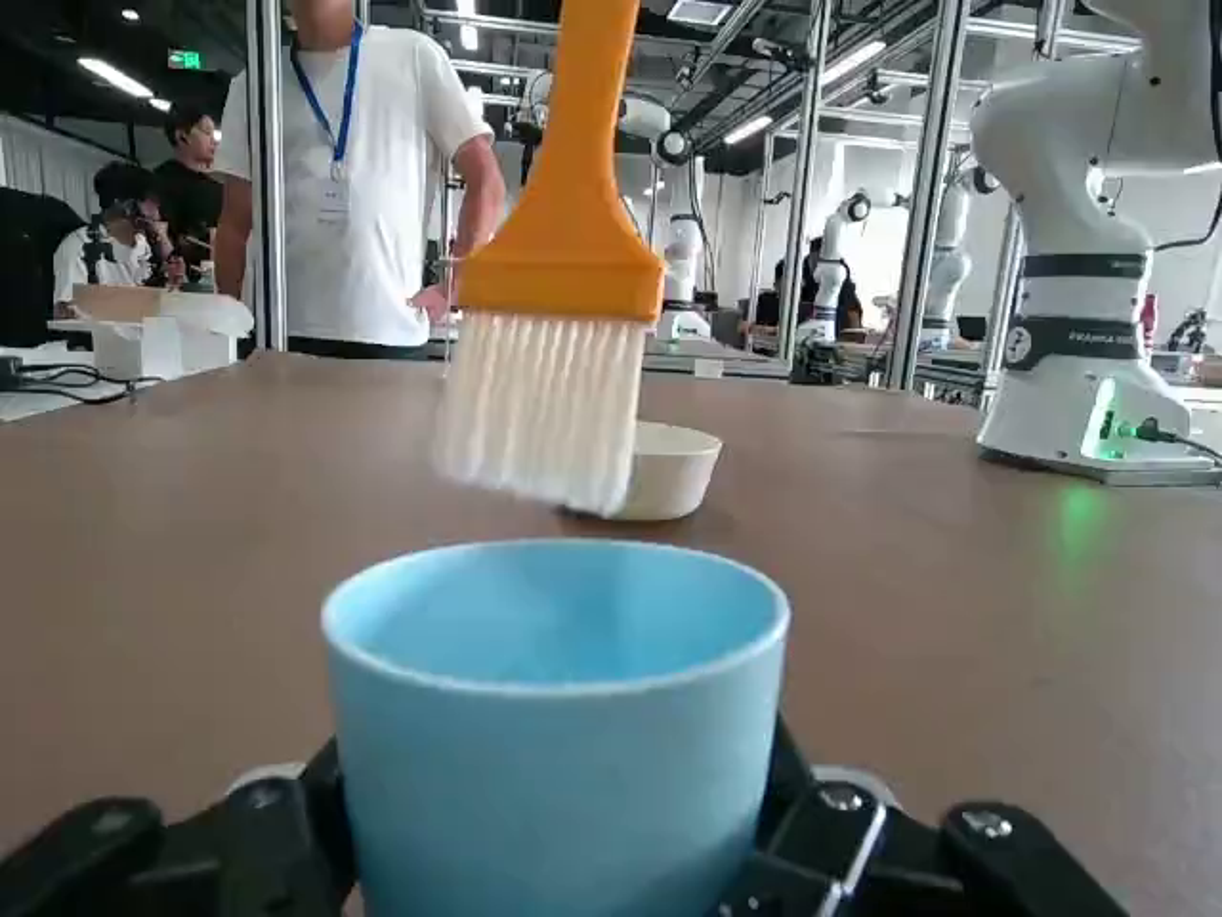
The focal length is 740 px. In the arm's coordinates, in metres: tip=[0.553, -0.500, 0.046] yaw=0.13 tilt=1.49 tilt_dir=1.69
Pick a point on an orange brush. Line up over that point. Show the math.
Orange brush: pixel (552, 268)
Spot straight below the gripper: (575, 709)
Error right in the picture ≈ -0.012 m
Error up in the picture ≈ 0.044 m
Picture right, in the arm's axes = (cos(yaw), sin(yaw)) = (cos(0.13), sin(0.13)) = (0.992, 0.130)
Picture up, in the arm's axes = (-sin(yaw), cos(yaw)) = (-0.130, 0.992)
Move = error right × picture right + error up × picture up = -0.012 × (0.992, 0.130) + 0.044 × (-0.130, 0.992) = (-0.018, 0.042) m
New position = tip + move = (0.553, -0.500) + (-0.018, 0.042) = (0.535, -0.458) m
Distance to move = √((-0.018)² + 0.042²) = 0.046 m
Already lined up (within 0.02 m)? 0.046 ≥ 0.02, so no
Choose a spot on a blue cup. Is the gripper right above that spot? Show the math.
Blue cup: pixel (556, 746)
Spot straight below the gripper: (575, 709)
Error right in the picture ≈ 0.001 m
Error up in the picture ≈ -0.064 m
Picture right, in the arm's axes = (cos(yaw), sin(yaw)) = (cos(0.13), sin(0.13)) = (0.992, 0.130)
Picture up, in the arm's axes = (-sin(yaw), cos(yaw)) = (-0.130, 0.992)
Move = error right × picture right + error up × picture up = 0.001 × (0.992, 0.130) + (-0.064) × (-0.130, 0.992) = (0.009, -0.063) m
New position = tip + move = (0.553, -0.500) + (0.009, -0.063) = (0.562, -0.563) m
Distance to move = √(0.009² + (-0.063)²) = 0.064 m
Lined up (within 0.02 m)? 0.064 ≥ 0.02, so no
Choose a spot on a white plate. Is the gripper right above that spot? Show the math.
White plate: pixel (669, 474)
Spot straight below the gripper: (575, 709)
Error right in the picture ≈ 0.038 m
Error up in the picture ≈ 0.295 m
Picture right, in the arm's axes = (cos(yaw), sin(yaw)) = (cos(0.13), sin(0.13)) = (0.992, 0.130)
Picture up, in the arm's axes = (-sin(yaw), cos(yaw)) = (-0.130, 0.992)
Move = error right × picture right + error up × picture up = 0.038 × (0.992, 0.130) + 0.295 × (-0.130, 0.992) = (-0.001, 0.298) m
New position = tip + move = (0.553, -0.500) + (-0.001, 0.298) = (0.552, -0.202) m
Distance to move = √((-0.001)² + 0.298²) = 0.298 m
Lined up (within 0.02 m)? 0.298 ≥ 0.02, so no
